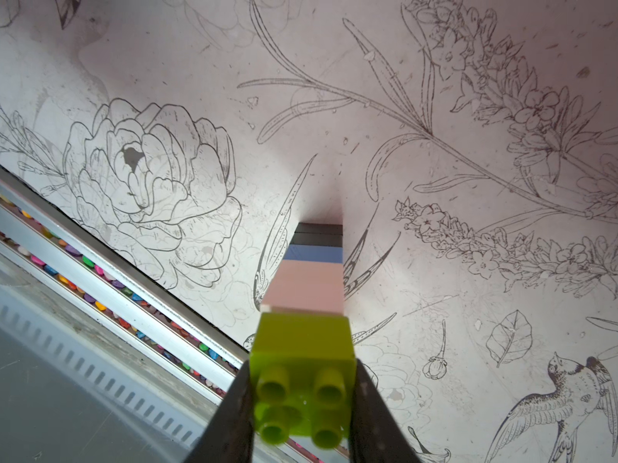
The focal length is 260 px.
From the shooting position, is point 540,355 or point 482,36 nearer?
point 482,36

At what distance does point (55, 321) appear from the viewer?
22.3cm

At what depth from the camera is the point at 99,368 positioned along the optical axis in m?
0.236

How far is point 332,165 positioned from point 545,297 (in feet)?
0.588

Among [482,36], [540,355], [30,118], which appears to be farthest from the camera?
[540,355]

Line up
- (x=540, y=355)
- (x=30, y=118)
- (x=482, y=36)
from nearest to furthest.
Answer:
1. (x=482, y=36)
2. (x=30, y=118)
3. (x=540, y=355)

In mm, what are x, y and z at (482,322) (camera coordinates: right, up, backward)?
(132, -65, -205)

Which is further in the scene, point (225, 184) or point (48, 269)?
point (48, 269)

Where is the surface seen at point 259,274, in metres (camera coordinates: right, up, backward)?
(-0.039, -0.031, -0.202)

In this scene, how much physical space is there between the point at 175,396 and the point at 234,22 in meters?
0.285

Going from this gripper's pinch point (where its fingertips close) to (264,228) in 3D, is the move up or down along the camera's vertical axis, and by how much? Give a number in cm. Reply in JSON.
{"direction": "up", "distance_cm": 5.1}

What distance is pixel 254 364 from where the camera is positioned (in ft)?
0.244

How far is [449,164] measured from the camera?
170 millimetres

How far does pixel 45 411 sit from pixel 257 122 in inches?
13.58

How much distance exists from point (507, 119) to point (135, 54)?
0.232m

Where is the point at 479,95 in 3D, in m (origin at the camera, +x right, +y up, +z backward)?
(0.101, 0.075, -0.157)

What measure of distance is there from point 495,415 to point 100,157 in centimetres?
37.1

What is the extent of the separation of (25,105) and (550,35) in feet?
1.084

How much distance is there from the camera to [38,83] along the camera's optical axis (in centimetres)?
16.6

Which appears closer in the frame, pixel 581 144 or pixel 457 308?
pixel 581 144

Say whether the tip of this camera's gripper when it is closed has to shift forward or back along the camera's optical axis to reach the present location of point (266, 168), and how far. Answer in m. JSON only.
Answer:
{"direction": "forward", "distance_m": 0.080}

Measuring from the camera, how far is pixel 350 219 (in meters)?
0.185

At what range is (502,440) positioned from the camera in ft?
0.793

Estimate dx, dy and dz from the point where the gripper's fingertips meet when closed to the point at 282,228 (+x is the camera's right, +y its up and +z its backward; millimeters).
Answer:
(-17, 51, -93)

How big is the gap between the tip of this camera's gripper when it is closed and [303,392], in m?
0.023

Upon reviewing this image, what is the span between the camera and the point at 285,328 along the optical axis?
0.079 metres

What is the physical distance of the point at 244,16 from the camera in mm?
149
